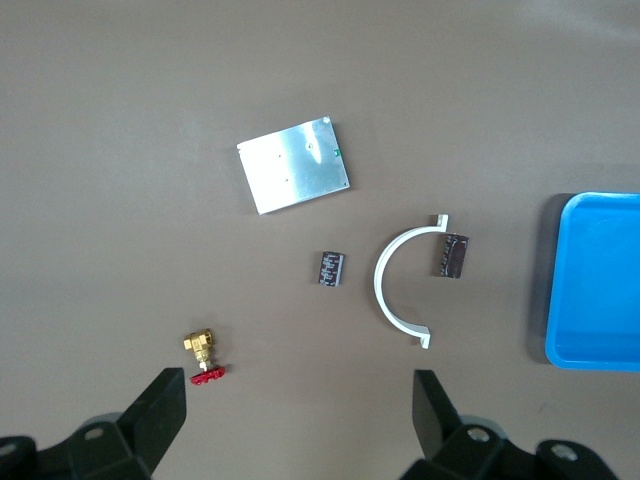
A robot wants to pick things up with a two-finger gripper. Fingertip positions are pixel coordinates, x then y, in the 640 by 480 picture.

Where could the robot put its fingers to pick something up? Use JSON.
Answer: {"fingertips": [[366, 274], [387, 276]]}

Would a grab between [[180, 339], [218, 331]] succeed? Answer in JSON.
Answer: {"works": true}

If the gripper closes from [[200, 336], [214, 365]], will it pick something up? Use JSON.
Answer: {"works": false, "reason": "too_narrow"}

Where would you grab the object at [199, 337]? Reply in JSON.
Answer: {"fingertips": [[193, 356], [219, 349]]}

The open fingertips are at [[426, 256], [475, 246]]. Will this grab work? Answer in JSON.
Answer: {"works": true}

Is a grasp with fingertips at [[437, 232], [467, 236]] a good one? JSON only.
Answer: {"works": false, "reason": "blocked"}

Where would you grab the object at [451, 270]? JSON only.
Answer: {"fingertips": [[434, 251], [466, 257]]}

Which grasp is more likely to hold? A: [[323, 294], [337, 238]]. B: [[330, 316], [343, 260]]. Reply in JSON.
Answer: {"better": "A", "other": "finger_hits_object"}

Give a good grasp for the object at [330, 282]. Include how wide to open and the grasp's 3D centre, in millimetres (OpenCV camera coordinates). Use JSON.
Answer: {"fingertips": [[313, 264], [347, 269]], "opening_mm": 50, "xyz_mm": [11, 33, 575]}

